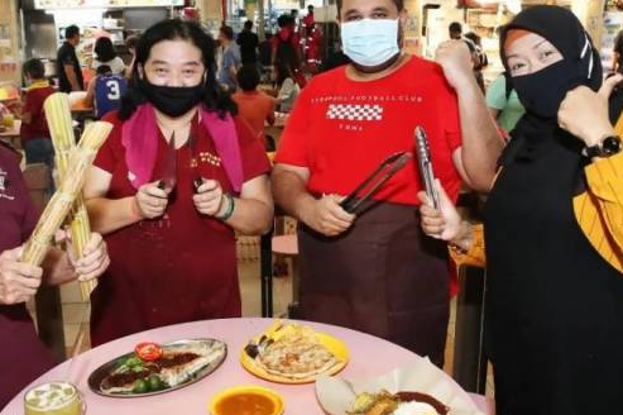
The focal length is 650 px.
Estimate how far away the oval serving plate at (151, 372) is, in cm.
168.6
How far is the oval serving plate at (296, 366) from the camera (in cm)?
170.0
